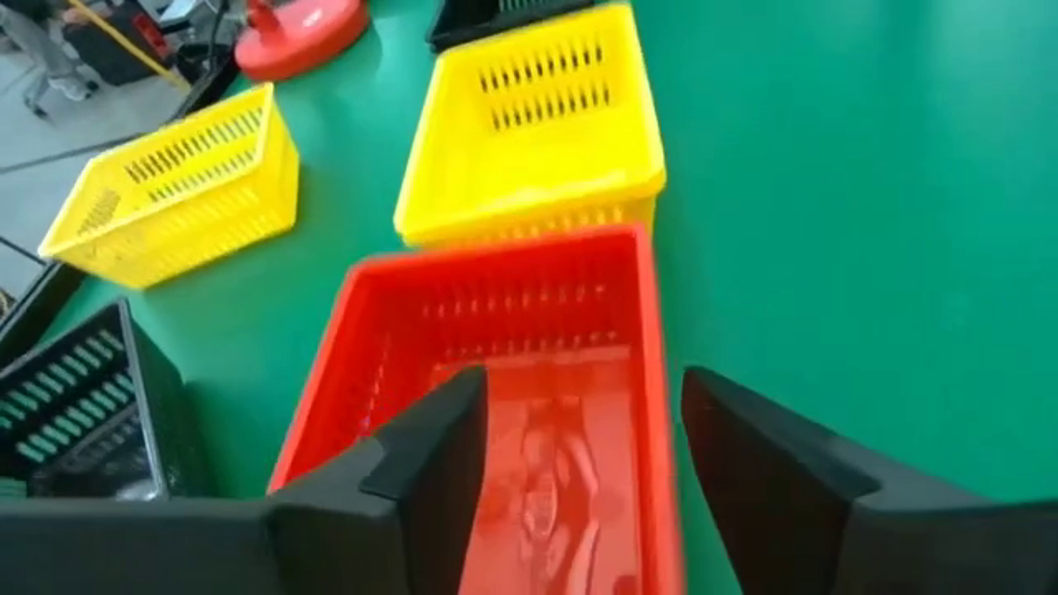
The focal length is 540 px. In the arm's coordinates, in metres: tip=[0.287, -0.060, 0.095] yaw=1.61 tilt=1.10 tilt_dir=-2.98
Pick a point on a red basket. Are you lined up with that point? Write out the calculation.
Red basket: at (538, 308)
Going straight down, the gripper lands at: (636, 553)
Gap right in the image ≈ -0.026 m
Gap up in the image ≈ 0.088 m
Image right, in the arm's axes = (cos(yaw), sin(yaw)) = (cos(1.61), sin(1.61)) = (-0.039, 0.999)
Image up, in the arm's axes = (-sin(yaw), cos(yaw)) = (-0.999, -0.039)
Move = gap right * image right + gap up * image up = -0.026 * (-0.039, 0.999) + 0.088 * (-0.999, -0.039) = (-0.087, -0.029) m
Target = tip + move = (0.287, -0.060) + (-0.087, -0.029) = (0.200, -0.089) m
Distance to move = sqrt((-0.087)^2 + (-0.029)^2) = 0.092 m
Lined up (within 0.02 m)? 0.092 >= 0.02, so no
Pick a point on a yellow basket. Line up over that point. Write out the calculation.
Yellow basket: at (185, 195)
Going straight down, the gripper lands at: (636, 553)
Gap right in the image ≈ -0.243 m
Gap up in the image ≈ 0.211 m
Image right, in the arm's axes = (cos(yaw), sin(yaw)) = (cos(1.61), sin(1.61)) = (-0.039, 0.999)
Image up, in the arm's axes = (-sin(yaw), cos(yaw)) = (-0.999, -0.039)
Move = gap right * image right + gap up * image up = -0.243 * (-0.039, 0.999) + 0.211 * (-0.999, -0.039) = (-0.201, -0.251) m
Target = tip + move = (0.287, -0.060) + (-0.201, -0.251) = (0.086, -0.311) m
Distance to move = sqrt((-0.201)^2 + (-0.251)^2) = 0.322 m
Already lined up (within 0.02 m)? 0.322 >= 0.02, so no
